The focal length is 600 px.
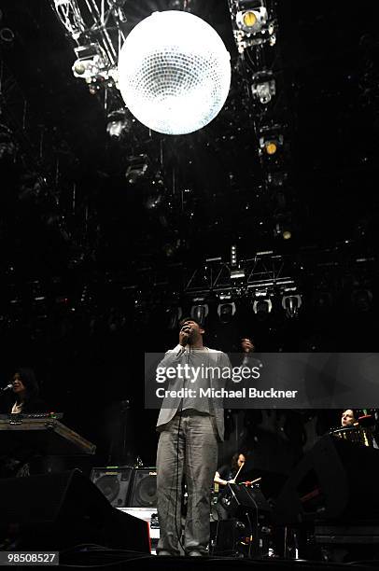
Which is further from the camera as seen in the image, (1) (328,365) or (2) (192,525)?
(1) (328,365)

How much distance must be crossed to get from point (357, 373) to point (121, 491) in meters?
3.60

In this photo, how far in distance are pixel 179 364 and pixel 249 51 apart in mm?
2866

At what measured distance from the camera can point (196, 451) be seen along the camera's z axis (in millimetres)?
3391

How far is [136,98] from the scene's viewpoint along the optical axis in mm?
3695

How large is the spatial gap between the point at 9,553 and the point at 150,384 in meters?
7.37

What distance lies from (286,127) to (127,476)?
12.9 ft

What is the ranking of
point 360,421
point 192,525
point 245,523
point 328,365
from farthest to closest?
point 328,365 > point 245,523 > point 192,525 > point 360,421

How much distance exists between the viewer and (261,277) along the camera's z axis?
8.25 metres

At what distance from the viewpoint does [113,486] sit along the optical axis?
6.07 m

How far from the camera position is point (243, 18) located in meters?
4.60

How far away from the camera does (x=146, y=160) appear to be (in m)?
6.32

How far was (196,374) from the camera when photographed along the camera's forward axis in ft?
11.7

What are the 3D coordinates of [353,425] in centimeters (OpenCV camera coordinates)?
(71, 61, 259)

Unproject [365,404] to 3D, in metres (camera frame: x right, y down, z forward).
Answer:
(2.26, 1.53, 7.67)

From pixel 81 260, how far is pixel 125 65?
4487 millimetres

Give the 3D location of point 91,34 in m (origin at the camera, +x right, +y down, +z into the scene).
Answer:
(-0.77, -1.98, 4.69)

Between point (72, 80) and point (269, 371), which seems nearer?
point (72, 80)

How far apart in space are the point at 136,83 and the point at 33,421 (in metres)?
2.09

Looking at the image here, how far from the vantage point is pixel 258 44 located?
4.88 metres

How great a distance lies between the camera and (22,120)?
19.3 feet

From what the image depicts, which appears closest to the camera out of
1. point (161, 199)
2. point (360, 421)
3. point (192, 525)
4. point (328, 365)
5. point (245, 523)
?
point (360, 421)

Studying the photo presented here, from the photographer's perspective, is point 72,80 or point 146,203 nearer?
point 72,80
